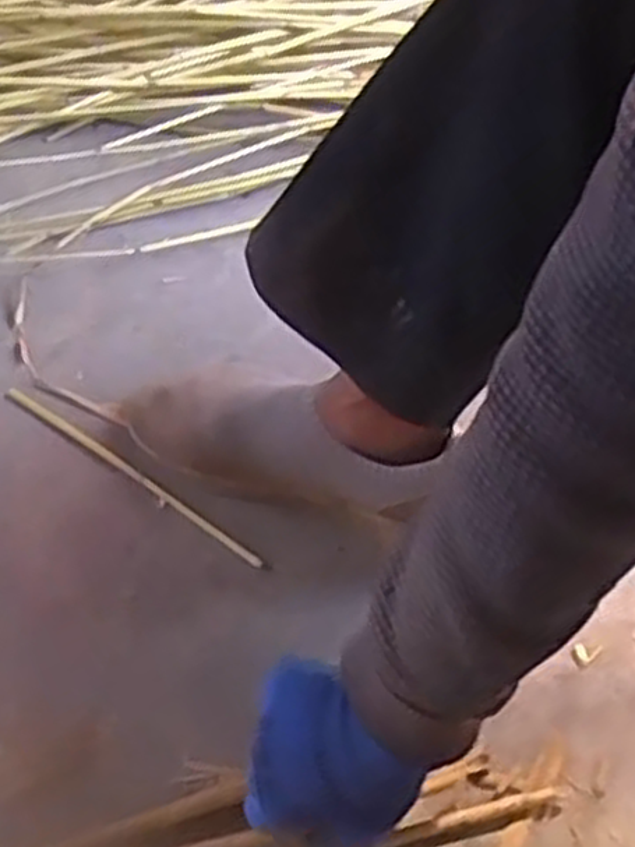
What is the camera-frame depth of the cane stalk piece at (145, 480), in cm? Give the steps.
Opposite edges: (8, 389), (268, 568)
Physical size parallel to the image plane: about 23.3 cm
Size in the image = sqrt((268 - 8)^2 + (568 - 389)^2) = 316 px
Focal length: about 1020 px
Distance = focal length * physical size / size in the image = 1020 * 23.3 / 316 = 75.2 cm
